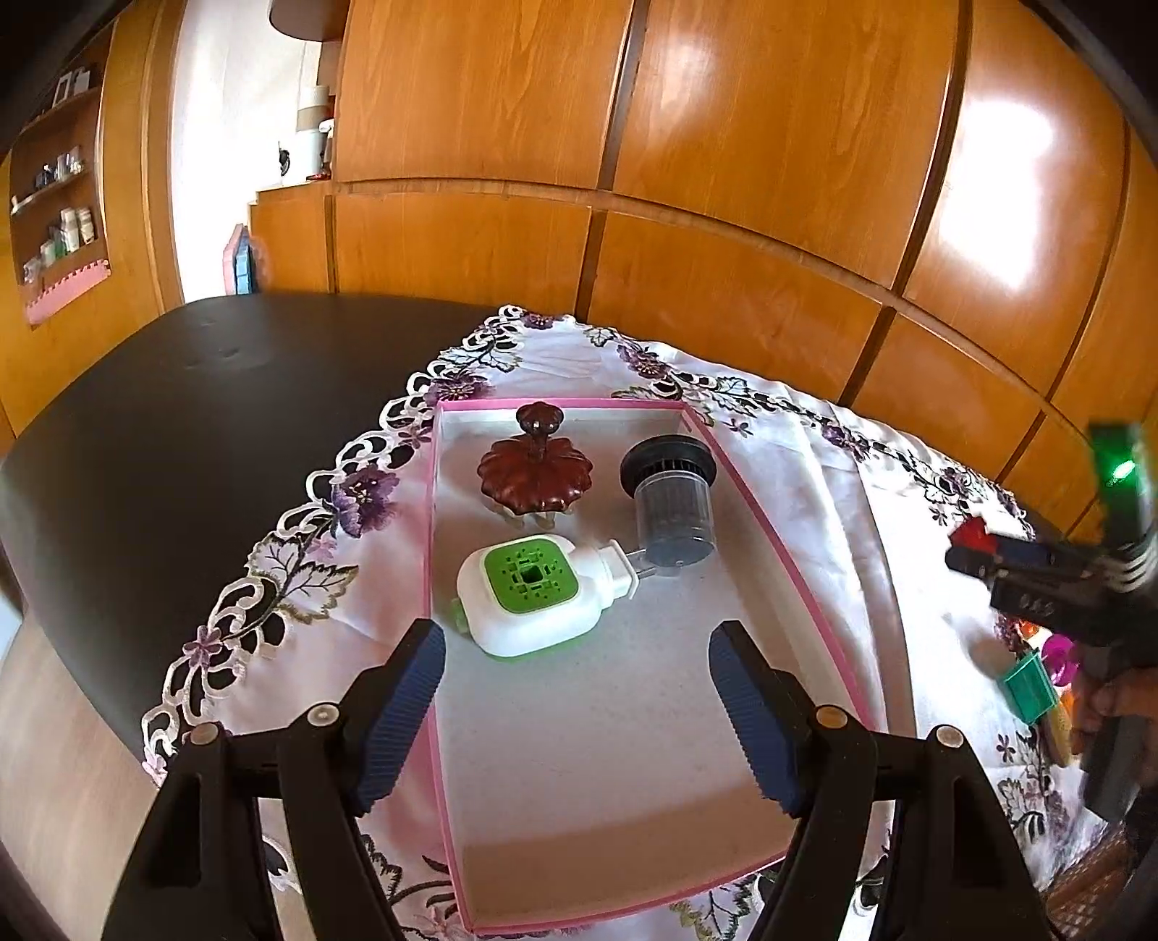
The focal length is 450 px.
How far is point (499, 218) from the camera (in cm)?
45.2
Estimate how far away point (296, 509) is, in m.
0.241
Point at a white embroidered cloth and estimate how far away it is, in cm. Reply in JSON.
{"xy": [862, 504], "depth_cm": 33.4}
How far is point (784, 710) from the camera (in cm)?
7.4
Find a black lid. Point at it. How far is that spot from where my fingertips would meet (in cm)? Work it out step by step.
Where the fingertips would meet: pixel (574, 621), depth ≈ 13.1 cm
Black lid: pixel (665, 452), depth ≈ 24.0 cm
Forward = object depth − fingertip depth = 24.0 − 13.1 = 10.9 cm
Right of the fingertips ≈ 5.0 cm
Down from the fingertips ≈ -6.4 cm
Distance = √(forward² + right² + down²) = √(10.9² + 5.0² + (-6.4)²) = 13.6 cm
